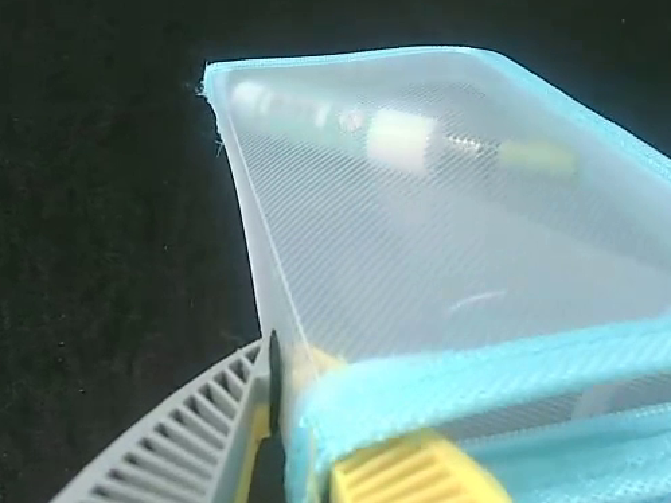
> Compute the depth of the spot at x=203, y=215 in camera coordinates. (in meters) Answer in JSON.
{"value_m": 0.266}
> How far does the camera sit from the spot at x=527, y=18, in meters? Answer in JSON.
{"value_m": 0.306}
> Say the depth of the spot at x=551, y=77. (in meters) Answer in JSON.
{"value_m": 0.292}
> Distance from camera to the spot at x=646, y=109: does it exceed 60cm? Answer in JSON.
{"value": false}
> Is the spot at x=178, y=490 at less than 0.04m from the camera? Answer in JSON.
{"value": false}
